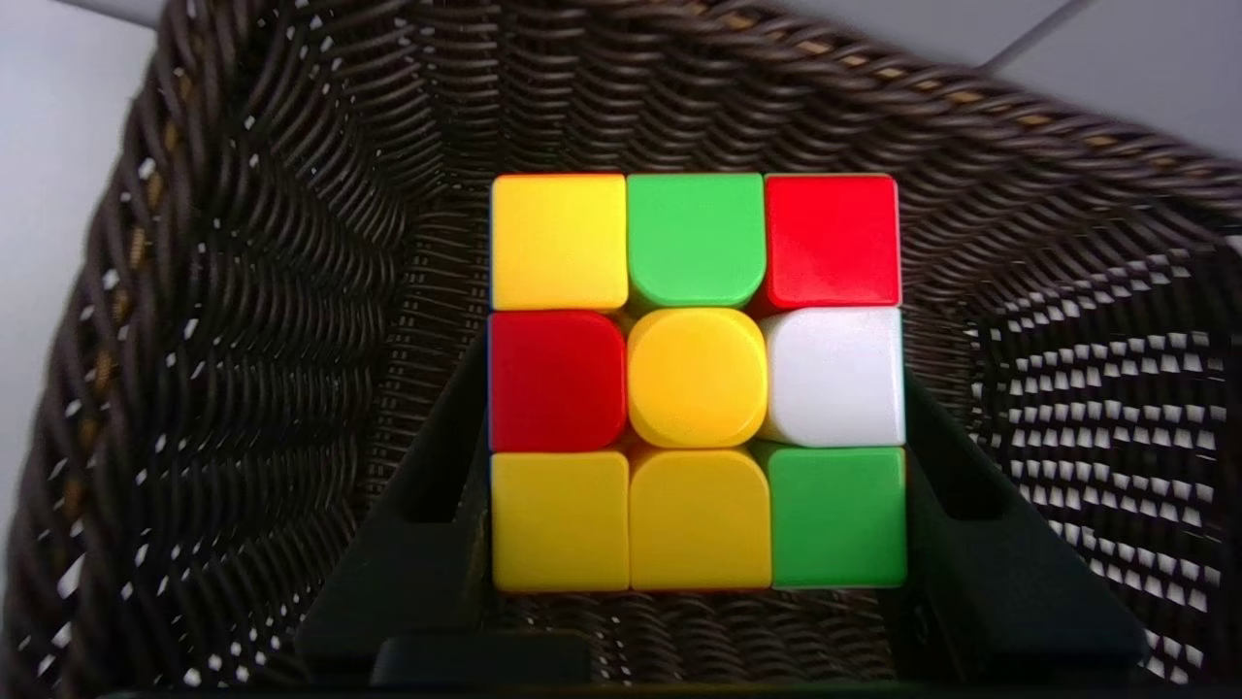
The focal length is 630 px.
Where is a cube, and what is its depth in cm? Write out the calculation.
Pixel: (697, 382)
Edge pixels: (627, 378), (768, 378)
Size in pixels = 768 - 627 = 141 px
True size: about 1.8 cm
Distance = focal length * true size / size in pixels = 630 * 1.8 / 141 = 8.0 cm
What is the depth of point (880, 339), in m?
0.083
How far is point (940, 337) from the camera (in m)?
0.259
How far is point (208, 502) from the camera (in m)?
0.147
